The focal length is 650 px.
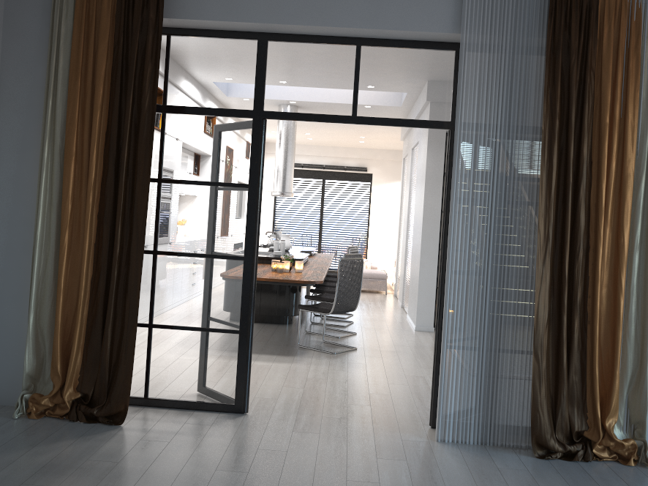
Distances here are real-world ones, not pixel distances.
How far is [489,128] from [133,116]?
236 cm

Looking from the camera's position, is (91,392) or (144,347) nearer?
(91,392)

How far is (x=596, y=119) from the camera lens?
4.20m

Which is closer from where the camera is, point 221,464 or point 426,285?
point 221,464

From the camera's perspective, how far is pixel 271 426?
4.41 meters

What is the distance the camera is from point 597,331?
4136 millimetres

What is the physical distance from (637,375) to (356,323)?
201 inches

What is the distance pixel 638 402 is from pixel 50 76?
440cm

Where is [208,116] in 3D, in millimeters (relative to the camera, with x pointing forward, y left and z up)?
(4579, 818, 902)

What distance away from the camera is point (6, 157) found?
442 cm

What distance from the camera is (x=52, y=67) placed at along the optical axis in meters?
4.31

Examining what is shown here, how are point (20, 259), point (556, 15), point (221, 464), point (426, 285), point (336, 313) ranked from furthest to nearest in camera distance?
1. point (426, 285)
2. point (336, 313)
3. point (20, 259)
4. point (556, 15)
5. point (221, 464)

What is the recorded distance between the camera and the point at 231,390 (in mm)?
4640

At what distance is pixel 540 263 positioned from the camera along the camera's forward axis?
13.5 ft

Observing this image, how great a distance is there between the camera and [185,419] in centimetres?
444

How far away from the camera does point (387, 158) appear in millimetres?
16945

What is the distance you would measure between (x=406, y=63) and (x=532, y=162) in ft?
3.65

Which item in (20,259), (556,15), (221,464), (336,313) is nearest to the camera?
(221,464)

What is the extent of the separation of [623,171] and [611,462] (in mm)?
1844

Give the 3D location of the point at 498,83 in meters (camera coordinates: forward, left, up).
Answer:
(4.24, -1.15, 1.05)

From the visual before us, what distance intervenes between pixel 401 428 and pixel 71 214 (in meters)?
2.67

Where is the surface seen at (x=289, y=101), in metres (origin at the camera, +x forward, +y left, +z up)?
(4.55, 0.24, 1.00)

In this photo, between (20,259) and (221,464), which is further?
(20,259)
